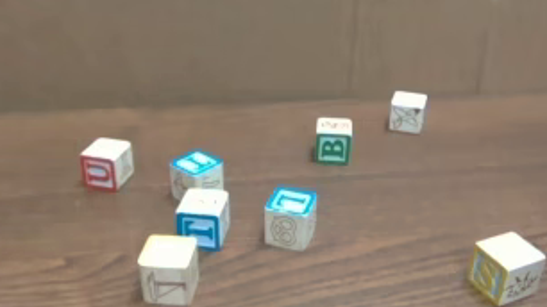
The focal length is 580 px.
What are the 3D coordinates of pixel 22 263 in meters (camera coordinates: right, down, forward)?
(-0.166, 0.073, 0.381)

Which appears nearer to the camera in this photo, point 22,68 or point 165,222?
point 165,222

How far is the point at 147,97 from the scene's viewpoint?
24.82 inches

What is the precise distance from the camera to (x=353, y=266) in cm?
37.9

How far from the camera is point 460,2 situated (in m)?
0.604

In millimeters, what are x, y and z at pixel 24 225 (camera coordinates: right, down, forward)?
(-181, 53, 419)

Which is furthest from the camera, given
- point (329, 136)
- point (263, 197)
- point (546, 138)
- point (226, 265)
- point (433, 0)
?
point (433, 0)

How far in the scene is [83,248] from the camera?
395mm

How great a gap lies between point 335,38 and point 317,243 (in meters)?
0.280

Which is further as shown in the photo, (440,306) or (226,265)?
(226,265)

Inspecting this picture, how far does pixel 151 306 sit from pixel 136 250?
0.057m

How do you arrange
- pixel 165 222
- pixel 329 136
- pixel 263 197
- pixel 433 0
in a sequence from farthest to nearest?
1. pixel 433 0
2. pixel 329 136
3. pixel 263 197
4. pixel 165 222

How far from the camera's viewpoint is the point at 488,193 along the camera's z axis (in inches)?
18.08

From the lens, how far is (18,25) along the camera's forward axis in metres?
0.589

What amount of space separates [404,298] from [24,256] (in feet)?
0.827

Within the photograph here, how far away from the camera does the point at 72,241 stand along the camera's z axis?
40.4cm

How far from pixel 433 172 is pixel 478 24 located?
0.215 meters

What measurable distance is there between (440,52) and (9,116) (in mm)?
454

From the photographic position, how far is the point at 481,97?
2.098ft

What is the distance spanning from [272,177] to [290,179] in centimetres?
1.5

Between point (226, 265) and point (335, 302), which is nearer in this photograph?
point (335, 302)

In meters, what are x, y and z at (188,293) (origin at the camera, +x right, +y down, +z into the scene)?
(-0.051, 0.084, 0.346)

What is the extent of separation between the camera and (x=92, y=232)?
1.353ft
